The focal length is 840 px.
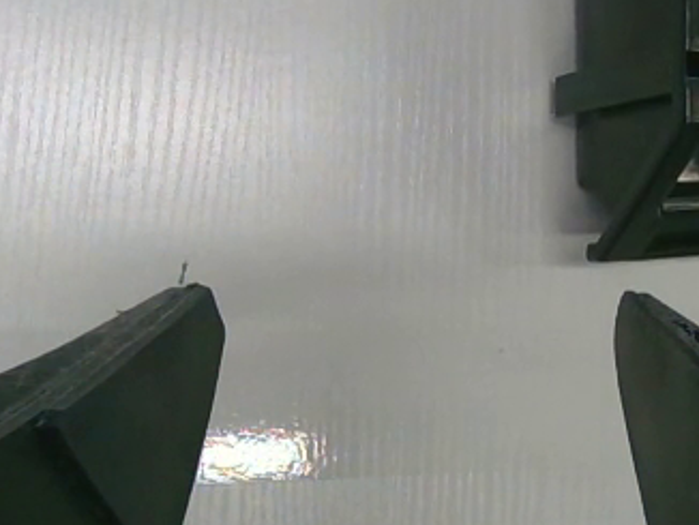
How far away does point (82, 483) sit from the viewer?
0.100m

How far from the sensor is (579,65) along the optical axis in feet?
0.926

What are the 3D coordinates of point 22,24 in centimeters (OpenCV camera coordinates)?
(-9.4, -6.9, 24.9)

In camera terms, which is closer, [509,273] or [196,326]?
[196,326]

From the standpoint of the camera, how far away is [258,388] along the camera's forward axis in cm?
27.0

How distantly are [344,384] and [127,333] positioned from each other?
16.2cm

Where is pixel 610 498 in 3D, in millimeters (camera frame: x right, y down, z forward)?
(94, 85, 300)

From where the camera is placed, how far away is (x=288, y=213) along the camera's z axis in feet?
0.881

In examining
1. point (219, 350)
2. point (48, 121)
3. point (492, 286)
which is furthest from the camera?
point (492, 286)

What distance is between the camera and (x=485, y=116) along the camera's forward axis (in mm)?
281

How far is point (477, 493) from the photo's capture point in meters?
0.288

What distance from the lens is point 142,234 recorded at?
0.852ft

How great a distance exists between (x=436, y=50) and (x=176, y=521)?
0.617 feet

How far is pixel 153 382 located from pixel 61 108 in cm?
15.6

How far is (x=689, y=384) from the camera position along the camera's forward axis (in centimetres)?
9.8

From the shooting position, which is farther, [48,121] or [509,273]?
[509,273]

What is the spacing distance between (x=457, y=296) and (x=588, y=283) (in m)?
0.050

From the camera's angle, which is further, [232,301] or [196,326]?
[232,301]

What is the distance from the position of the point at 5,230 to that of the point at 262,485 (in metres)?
0.109

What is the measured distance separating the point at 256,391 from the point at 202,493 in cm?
3.5

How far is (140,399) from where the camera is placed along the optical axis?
4.58 inches

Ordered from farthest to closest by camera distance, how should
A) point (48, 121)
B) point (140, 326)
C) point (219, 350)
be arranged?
point (48, 121), point (219, 350), point (140, 326)

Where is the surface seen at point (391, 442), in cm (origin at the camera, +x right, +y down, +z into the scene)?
(1.4, 5.9, 28.0)
